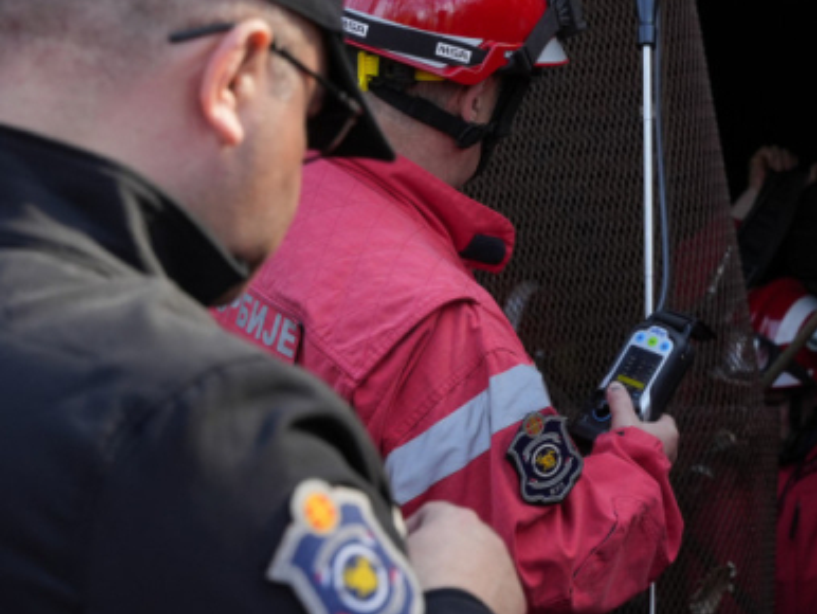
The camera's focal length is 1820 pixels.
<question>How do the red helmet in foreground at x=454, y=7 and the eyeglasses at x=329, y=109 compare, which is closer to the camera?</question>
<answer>The eyeglasses, it seems.</answer>
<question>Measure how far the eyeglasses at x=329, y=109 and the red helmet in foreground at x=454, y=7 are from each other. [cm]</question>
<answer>Just about 51.7 cm.</answer>
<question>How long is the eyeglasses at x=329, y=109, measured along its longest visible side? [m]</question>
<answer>0.151 m.</answer>
